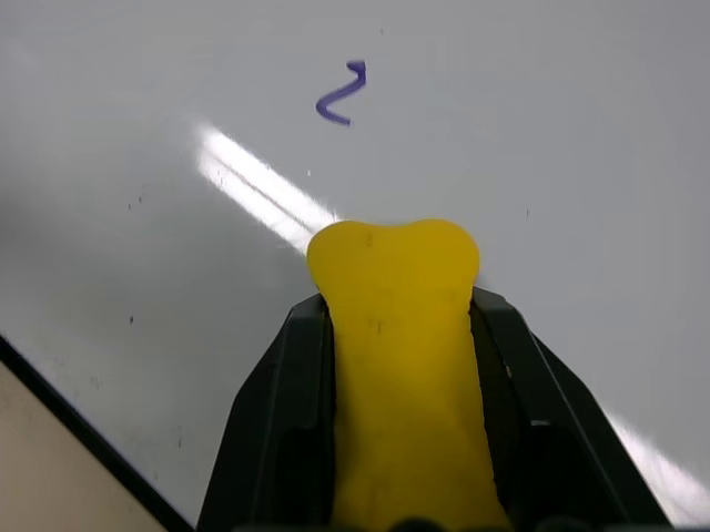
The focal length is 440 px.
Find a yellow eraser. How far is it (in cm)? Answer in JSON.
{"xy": [402, 333], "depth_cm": 8.2}
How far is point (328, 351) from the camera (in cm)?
8.0
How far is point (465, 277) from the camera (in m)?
0.09
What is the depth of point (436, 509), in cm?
6.8
